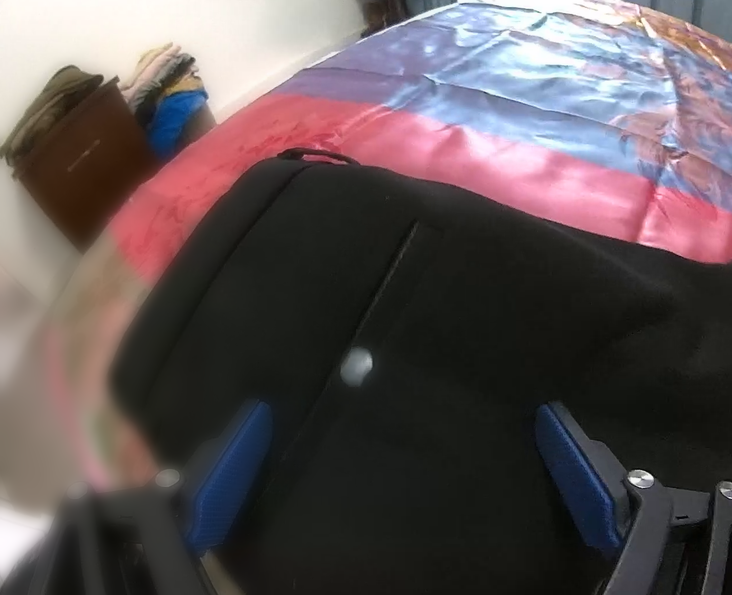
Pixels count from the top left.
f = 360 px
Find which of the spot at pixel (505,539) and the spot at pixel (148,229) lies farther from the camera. The spot at pixel (148,229)
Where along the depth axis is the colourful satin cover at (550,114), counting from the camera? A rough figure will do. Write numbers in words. Two hundred sixty-two millimetres
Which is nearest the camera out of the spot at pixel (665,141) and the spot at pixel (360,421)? The spot at pixel (360,421)
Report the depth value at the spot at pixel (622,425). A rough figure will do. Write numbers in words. One hundred three millimetres
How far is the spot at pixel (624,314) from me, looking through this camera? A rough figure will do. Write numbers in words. One hundred twenty millimetres
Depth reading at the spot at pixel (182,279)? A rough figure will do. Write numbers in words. One hundred ninety-seven millimetres
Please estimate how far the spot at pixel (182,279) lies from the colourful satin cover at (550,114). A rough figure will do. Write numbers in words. Three hundred twenty-three millimetres
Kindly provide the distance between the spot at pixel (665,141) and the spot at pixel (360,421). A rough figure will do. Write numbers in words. Three hundred forty-eight millimetres
